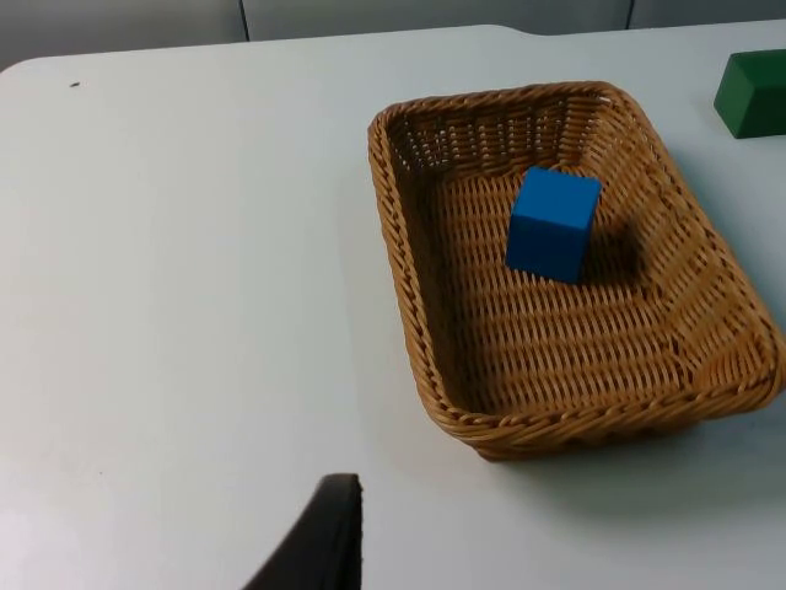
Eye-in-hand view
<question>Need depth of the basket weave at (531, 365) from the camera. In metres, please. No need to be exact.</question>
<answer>0.47</answer>
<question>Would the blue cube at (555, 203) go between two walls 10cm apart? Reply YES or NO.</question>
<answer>YES</answer>
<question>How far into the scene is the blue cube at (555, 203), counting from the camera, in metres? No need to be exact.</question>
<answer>0.48</answer>
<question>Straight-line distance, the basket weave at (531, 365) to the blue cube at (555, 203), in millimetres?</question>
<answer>106</answer>
